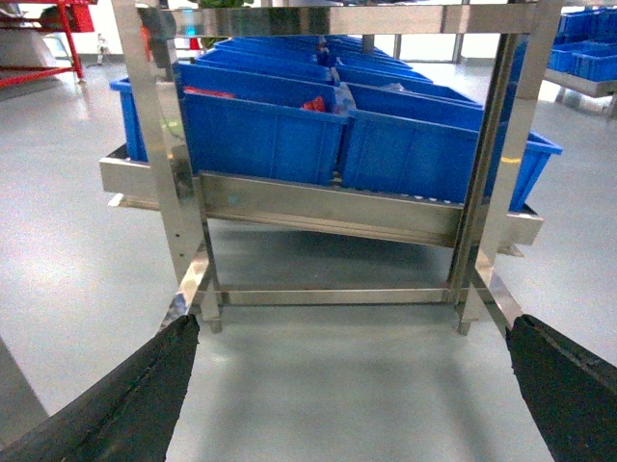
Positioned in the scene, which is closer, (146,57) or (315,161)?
(146,57)

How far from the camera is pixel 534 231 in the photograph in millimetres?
876

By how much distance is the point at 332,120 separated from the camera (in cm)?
78.1

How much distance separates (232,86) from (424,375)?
885 millimetres

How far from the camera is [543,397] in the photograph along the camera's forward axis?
0.088 m

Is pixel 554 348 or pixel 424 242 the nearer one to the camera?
pixel 554 348

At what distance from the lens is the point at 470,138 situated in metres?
0.819

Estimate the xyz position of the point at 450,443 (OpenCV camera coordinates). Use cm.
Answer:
(23.6, 35.9, 66.9)

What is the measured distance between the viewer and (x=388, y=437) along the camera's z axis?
0.678 meters

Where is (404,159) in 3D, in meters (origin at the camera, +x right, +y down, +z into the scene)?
(0.196, -0.177, 0.850)

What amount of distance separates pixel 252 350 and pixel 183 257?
9.98 inches

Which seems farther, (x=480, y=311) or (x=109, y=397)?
(x=480, y=311)

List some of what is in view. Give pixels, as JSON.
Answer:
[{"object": "low crossbar", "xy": [328, 296]}]

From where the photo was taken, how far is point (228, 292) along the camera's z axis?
0.904 m

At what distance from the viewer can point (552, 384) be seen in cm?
8.2

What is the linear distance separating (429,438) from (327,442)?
0.596 feet

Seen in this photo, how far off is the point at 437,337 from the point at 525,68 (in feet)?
1.888

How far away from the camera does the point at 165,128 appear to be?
2.115ft
